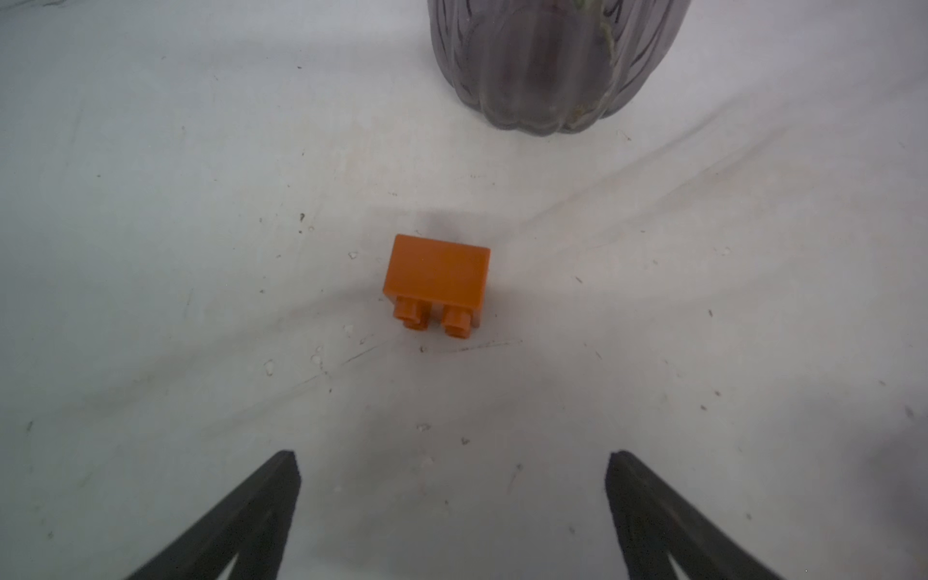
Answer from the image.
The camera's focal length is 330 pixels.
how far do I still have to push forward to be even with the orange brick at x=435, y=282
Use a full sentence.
Along where the gripper points, the separation between its tips and the orange brick at x=435, y=282 is 3.1 cm.
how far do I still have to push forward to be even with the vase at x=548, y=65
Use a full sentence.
Along where the gripper points, the separation between its tips and the vase at x=548, y=65 is 7.9 cm.
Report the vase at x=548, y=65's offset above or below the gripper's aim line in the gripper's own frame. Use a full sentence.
In the gripper frame, the vertical correction needed to align with the vase at x=548, y=65 is 10.2 cm up.
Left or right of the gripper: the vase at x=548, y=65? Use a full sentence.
The vase at x=548, y=65 is positioned to the gripper's right.
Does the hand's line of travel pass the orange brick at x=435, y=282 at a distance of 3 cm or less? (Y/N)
N.
